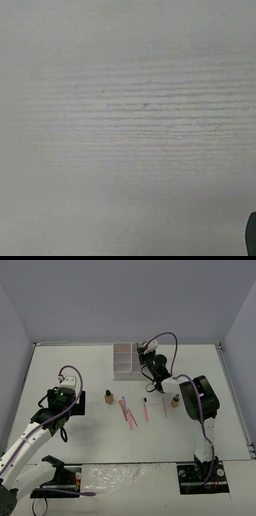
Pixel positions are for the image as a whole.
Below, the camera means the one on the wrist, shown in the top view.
the depth at pixel <119, 141>? Use a full sentence. Answer: From the look of it, pixel <119, 141> is 281mm from the camera.
What's the distance from my viewpoint to pixel <247, 94>? Use a full sentence. Answer: The estimated depth of pixel <247, 94> from the camera is 272mm.
Need depth of pixel <50, 189> from the camera. Use a full sentence. Answer: The depth of pixel <50, 189> is 285mm.
Check whether the distance from the camera to pixel <26, 67> exceeds 500mm. Answer: no
Is pixel <183, 251> less than 200mm from the camera? Answer: no
does the camera sit more than 400mm from pixel <25, 178> Answer: no
Guess how far pixel <87, 102> is from the lens. Use a full sentence. Answer: Pixel <87, 102> appears at a camera distance of 285mm.
